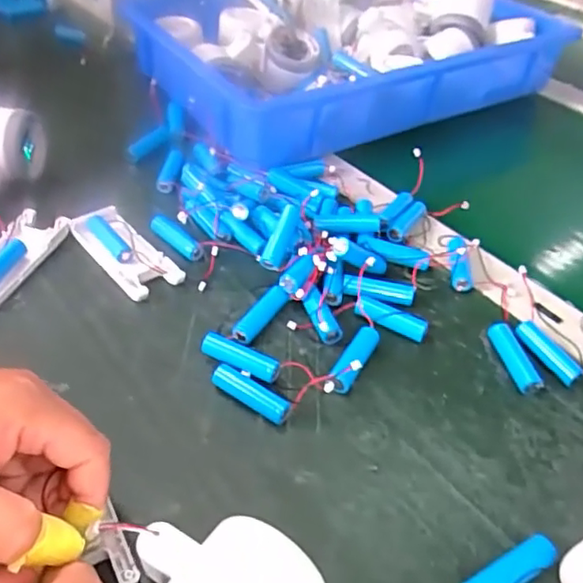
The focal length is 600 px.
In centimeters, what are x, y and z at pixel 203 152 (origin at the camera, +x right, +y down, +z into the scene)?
(-7.8, -12.2, 53.2)

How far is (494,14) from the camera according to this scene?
0.658m

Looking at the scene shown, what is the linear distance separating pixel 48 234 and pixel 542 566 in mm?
384

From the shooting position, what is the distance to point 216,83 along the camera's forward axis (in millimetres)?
530

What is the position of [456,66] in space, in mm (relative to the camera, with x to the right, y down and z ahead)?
(157, -213, 573)

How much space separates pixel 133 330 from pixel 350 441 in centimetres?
16.0

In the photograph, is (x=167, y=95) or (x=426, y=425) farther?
(x=167, y=95)

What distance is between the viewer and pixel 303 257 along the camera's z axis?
41.8 centimetres

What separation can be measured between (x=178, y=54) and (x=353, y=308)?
0.305 metres

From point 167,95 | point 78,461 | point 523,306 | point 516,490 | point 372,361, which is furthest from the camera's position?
point 167,95

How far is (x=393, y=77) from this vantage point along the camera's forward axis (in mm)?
537

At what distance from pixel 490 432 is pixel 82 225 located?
324 mm

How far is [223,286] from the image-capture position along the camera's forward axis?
43.2cm

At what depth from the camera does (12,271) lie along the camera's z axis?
425 mm

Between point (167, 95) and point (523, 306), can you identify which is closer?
point (523, 306)

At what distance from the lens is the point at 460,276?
1.451 feet

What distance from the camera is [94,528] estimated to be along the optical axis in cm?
26.0

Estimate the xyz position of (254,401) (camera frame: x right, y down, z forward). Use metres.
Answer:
(-0.022, 0.065, 0.357)

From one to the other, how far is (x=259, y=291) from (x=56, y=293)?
0.469 ft

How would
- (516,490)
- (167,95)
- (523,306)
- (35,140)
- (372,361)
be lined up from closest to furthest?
(516,490)
(372,361)
(523,306)
(35,140)
(167,95)

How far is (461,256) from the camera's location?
1.419ft

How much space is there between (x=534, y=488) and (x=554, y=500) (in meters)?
0.011

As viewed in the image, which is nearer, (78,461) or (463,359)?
(78,461)
